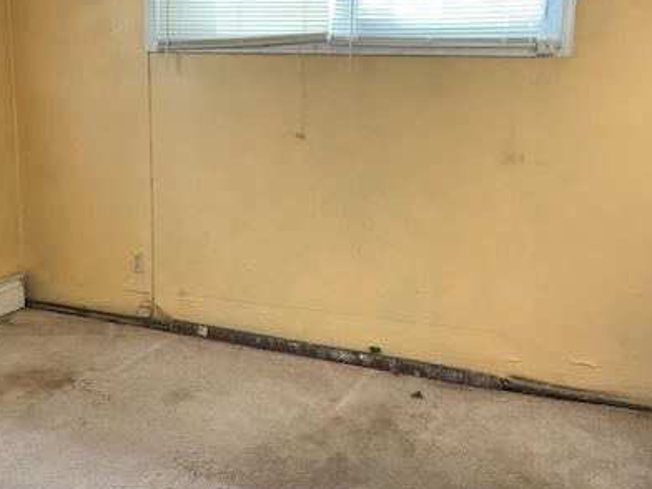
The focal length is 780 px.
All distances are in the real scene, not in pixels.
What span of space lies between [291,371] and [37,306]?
162 cm

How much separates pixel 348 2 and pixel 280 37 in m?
0.34

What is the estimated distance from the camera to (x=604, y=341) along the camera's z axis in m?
3.32

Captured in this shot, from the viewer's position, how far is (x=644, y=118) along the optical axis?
3.10m

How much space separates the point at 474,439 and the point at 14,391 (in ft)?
6.16

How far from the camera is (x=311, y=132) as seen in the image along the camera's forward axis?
3.55 meters

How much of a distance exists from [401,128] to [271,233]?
799 mm

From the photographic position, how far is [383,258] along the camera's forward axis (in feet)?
11.7

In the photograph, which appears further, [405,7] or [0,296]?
[0,296]

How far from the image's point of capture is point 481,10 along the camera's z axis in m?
3.21

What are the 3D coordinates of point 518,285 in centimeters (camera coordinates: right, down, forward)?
(81, 17, 339)

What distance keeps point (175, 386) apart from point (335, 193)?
44.1 inches

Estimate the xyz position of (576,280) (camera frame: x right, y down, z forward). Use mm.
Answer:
(1021, 147, 3307)

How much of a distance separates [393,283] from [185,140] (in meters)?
1.22

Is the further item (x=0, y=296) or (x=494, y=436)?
(x=0, y=296)

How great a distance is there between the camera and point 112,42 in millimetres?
3795

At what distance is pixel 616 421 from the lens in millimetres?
3202

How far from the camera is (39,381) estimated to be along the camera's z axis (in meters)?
3.29

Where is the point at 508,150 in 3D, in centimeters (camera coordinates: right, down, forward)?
(74, -39, 329)

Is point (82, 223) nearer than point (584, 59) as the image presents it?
No

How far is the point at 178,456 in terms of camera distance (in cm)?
274
